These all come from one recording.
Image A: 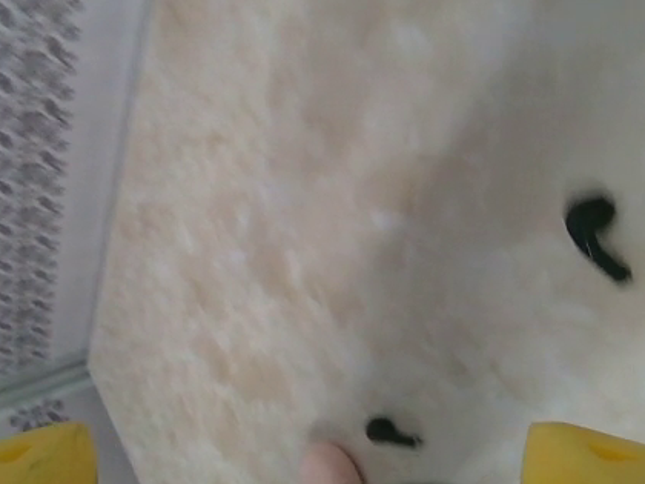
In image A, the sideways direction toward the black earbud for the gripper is right.
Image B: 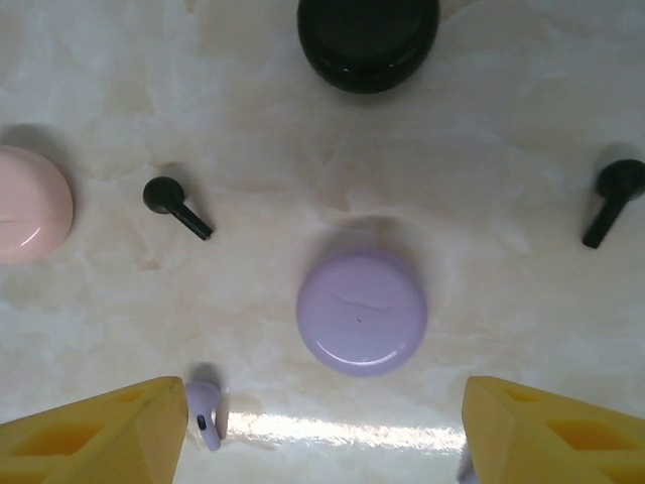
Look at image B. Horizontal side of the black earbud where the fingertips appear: right
